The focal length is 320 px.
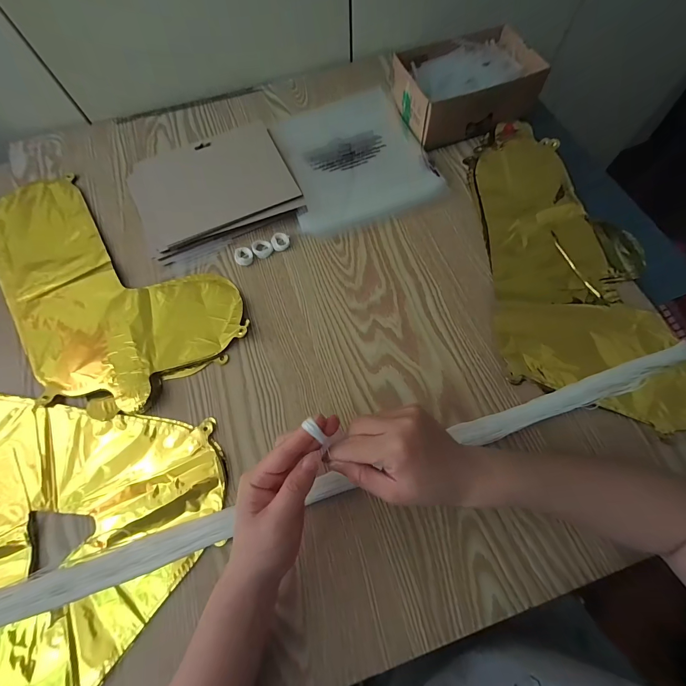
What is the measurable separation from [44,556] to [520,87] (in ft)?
2.624

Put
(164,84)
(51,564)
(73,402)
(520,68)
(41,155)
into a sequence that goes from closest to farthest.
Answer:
(51,564)
(73,402)
(520,68)
(41,155)
(164,84)

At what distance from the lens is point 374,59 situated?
0.595 m

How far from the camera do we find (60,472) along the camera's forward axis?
0.343m

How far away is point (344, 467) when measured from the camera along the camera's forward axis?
252mm

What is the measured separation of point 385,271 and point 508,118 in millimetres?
315

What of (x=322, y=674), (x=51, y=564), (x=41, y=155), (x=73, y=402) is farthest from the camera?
(x=41, y=155)

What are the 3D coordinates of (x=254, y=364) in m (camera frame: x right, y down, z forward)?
(-0.105, 0.025, 0.383)

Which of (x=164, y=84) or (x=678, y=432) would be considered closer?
(x=678, y=432)

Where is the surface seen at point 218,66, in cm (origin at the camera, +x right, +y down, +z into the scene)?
(-23.2, -51.5, 60.2)

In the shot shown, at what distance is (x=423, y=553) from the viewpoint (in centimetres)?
30.8

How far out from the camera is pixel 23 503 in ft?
1.090

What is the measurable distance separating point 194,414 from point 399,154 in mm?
456

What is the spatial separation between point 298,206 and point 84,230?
308mm

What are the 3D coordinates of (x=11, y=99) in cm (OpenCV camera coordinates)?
(-56.5, -41.6, 55.2)

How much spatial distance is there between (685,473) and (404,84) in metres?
0.588

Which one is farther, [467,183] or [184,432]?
[467,183]

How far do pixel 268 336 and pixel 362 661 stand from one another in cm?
32.4

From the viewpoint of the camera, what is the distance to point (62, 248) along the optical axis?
1.480 feet

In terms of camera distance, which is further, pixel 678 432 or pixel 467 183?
pixel 467 183

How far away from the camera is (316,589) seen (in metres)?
0.301

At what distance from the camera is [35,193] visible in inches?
19.20

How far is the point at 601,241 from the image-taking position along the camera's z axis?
0.432 m
